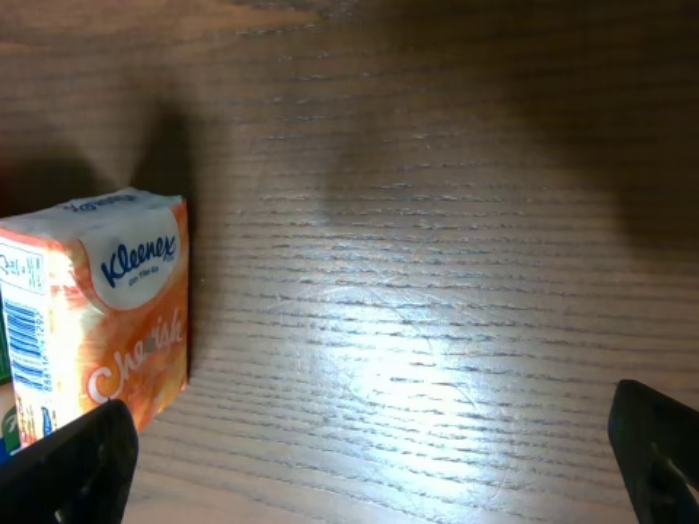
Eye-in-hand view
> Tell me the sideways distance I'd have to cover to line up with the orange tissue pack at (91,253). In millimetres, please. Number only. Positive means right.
-67
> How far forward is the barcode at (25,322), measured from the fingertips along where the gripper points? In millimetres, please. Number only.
29
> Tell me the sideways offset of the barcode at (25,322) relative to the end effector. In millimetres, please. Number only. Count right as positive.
-85
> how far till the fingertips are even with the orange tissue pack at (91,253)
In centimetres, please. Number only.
3.5
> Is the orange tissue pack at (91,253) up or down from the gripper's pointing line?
up
